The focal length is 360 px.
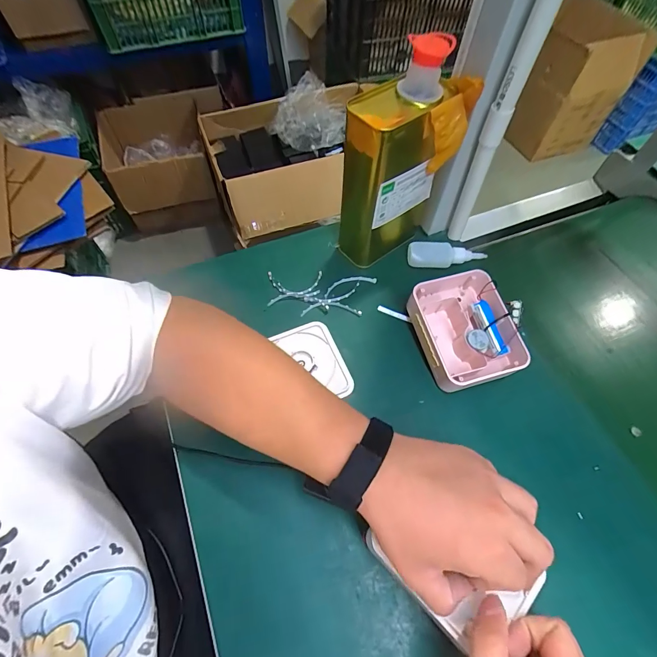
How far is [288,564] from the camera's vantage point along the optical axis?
35.0 centimetres

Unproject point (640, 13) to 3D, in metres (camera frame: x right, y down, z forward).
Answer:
(1.292, -1.304, 1.503)

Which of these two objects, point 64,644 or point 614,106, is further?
point 614,106

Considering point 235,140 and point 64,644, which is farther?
point 235,140

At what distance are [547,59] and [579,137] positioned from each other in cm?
44.5

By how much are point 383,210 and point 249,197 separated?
0.906 m

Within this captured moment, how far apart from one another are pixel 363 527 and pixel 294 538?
69 millimetres

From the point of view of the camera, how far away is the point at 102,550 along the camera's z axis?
1.026 ft

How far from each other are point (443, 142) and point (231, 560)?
0.475 meters

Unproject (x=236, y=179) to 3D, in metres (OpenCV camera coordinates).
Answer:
(-0.285, -0.461, 1.125)

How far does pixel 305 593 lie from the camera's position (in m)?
0.336

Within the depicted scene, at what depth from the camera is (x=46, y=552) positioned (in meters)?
0.273

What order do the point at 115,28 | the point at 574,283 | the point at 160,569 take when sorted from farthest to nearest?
1. the point at 115,28
2. the point at 574,283
3. the point at 160,569

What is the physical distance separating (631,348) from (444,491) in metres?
0.617

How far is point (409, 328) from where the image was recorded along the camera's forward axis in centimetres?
46.2

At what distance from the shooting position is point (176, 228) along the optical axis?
1.548m

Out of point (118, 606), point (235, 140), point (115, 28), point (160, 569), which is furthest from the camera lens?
point (235, 140)

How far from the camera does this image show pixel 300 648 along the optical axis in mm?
314

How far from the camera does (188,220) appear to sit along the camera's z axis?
59.55 inches

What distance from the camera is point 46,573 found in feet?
0.903

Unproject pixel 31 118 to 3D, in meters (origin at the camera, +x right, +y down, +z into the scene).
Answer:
(-0.964, -0.680, 1.176)

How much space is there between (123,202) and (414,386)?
1.335m

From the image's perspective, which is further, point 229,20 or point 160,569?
point 229,20
